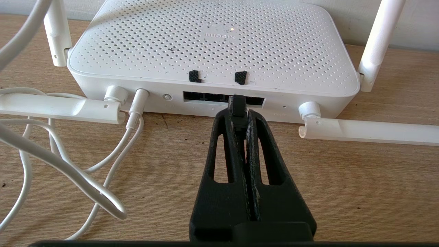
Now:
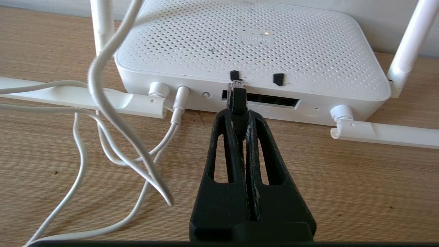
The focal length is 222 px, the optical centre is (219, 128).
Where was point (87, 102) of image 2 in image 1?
[38, 110]
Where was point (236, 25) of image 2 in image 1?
[200, 22]
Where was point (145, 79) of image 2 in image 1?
[101, 82]
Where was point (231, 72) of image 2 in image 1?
[190, 73]
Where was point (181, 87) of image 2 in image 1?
[139, 90]
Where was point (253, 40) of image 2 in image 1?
[217, 37]
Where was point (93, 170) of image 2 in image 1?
[44, 181]
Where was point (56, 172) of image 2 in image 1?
[4, 184]
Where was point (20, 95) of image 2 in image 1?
out of view
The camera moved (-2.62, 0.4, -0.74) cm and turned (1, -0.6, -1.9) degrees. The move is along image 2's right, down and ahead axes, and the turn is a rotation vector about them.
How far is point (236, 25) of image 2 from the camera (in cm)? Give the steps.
In image 1: (200, 22)
Lens distortion: small
With the camera's turn undone = (200, 22) rotated by (-1, 0.6, 1.9) degrees = (206, 26)
Shift in x = 206 - 236 = -30 px
Pixels from centre = 206 - 219 = -13 px
Depth = (focal length × move right - pixels from centre × move ahead) / shift = (222 × (-2.62) - (-13) × (-0.74)) / (-30) = (-581.64 - 9.62) / (-30) = -591.26 / (-30) = 19.7 cm
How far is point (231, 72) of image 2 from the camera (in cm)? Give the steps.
In image 1: (190, 73)
Lens distortion: small
With the camera's turn undone = (190, 73) rotated by (-1, 0.6, 1.9) degrees = (194, 76)
Shift in x = 194 - 231 = -37 px
Pixels from centre = 194 - 219 = -25 px
Depth = (focal length × move right - pixels from centre × move ahead) / shift = (222 × (-2.62) - (-25) × (-0.74)) / (-37) = (-581.64 - 18.5) / (-37) = -600.14 / (-37) = 16.2 cm
